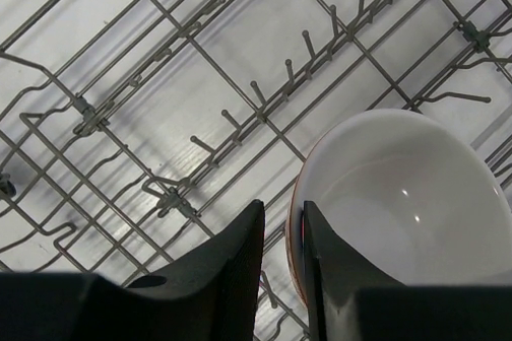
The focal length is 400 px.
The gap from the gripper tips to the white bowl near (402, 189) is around 8 centimetres.
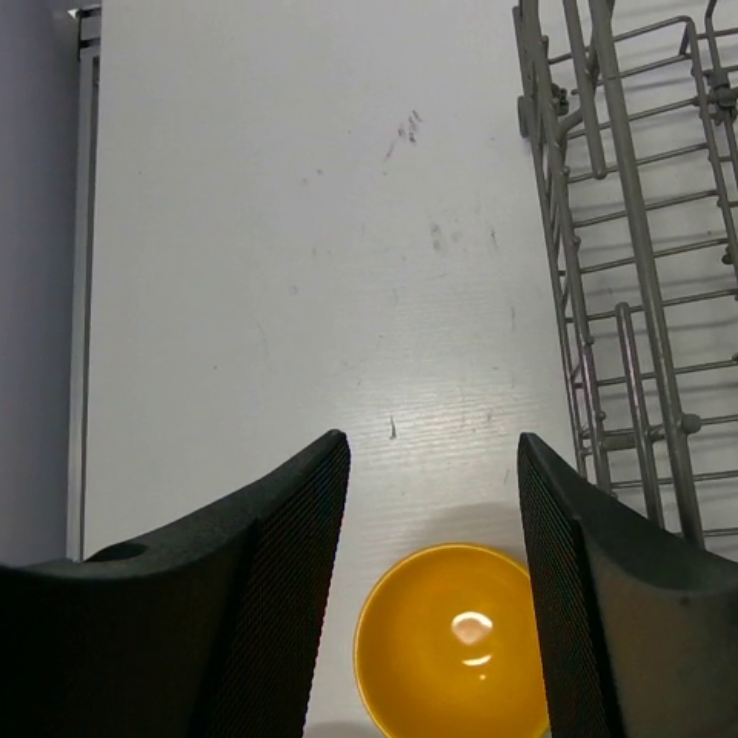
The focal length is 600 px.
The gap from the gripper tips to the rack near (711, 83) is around 34 centimetres.
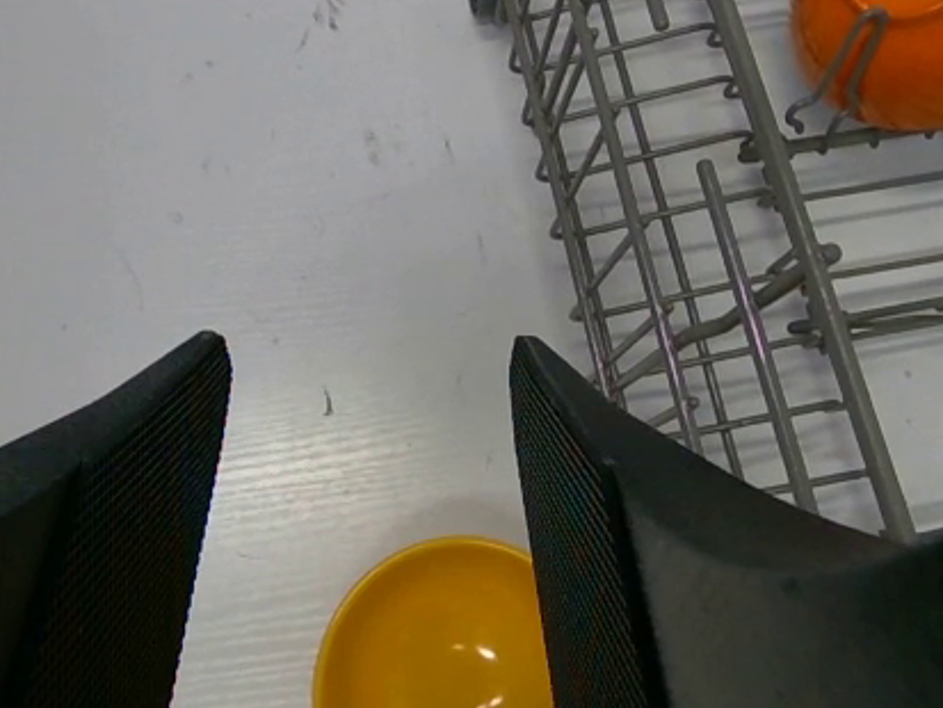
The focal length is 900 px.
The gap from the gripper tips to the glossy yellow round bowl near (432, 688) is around 27 centimetres.
